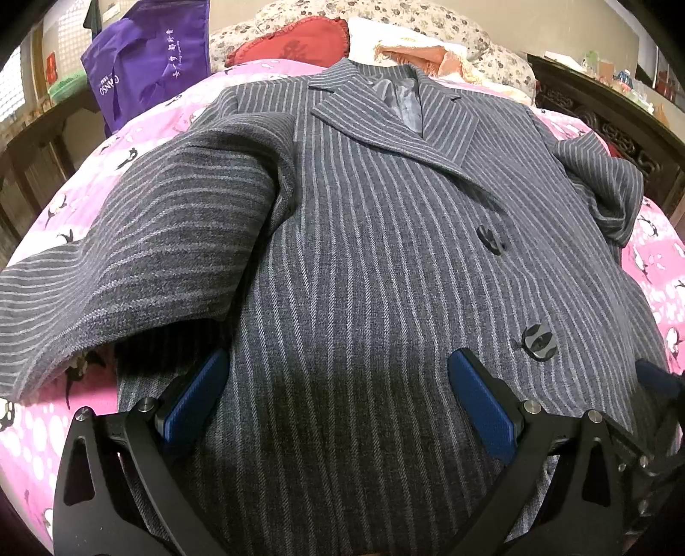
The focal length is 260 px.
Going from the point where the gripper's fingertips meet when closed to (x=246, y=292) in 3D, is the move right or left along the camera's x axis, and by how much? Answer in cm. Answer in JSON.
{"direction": "left", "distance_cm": 4.0}

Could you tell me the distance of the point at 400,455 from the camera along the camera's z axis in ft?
0.249

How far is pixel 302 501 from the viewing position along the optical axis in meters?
0.065

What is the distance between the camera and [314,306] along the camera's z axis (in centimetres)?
10.9

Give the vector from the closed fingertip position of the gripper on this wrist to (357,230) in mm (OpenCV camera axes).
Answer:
(10, -61, 7)

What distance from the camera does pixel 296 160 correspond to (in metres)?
0.180

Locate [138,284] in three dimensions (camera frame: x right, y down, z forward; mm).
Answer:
(-63, 1, 66)

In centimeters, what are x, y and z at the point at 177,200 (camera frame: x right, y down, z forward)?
(-6.0, -3.0, 8.2)

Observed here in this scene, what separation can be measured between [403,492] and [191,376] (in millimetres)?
84

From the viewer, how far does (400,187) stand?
0.525 feet

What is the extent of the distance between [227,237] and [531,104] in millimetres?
835

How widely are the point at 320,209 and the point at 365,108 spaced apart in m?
0.147

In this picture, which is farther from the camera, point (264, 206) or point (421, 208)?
point (421, 208)

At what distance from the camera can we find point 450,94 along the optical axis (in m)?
0.240

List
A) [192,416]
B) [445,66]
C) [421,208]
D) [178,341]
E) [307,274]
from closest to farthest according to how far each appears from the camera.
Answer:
1. [192,416]
2. [178,341]
3. [307,274]
4. [421,208]
5. [445,66]

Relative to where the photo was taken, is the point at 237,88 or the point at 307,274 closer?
the point at 307,274

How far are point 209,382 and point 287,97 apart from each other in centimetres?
26.6

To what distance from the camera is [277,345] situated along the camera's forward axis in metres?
0.099

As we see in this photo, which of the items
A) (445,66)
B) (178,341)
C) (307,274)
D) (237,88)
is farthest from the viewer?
(445,66)

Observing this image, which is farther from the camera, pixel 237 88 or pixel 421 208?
pixel 237 88

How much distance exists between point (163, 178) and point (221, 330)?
67 millimetres

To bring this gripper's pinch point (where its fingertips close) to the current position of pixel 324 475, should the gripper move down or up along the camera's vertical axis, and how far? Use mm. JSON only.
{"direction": "down", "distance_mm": 32}

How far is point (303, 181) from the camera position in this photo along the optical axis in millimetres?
163

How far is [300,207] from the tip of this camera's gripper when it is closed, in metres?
0.080

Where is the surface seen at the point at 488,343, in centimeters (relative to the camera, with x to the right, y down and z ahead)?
(6.5, 2.8, 10.0)

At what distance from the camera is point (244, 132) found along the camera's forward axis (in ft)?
0.353
